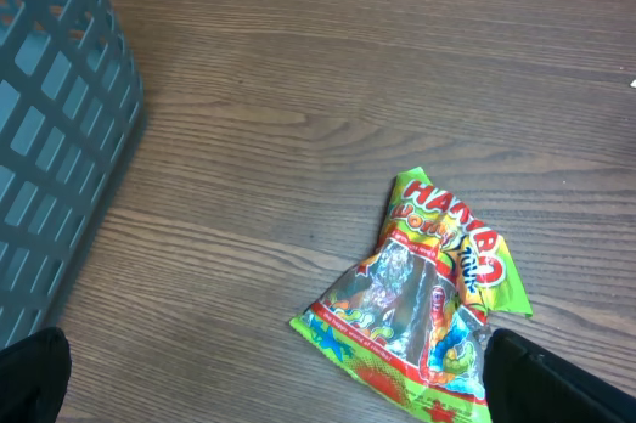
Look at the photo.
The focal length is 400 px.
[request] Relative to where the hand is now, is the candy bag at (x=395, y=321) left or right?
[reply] The answer is right.
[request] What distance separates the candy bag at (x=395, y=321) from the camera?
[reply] I'd estimate 265 millimeters.
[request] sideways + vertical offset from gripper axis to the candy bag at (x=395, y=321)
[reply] The gripper should go 84 millimeters right and 111 millimeters down.
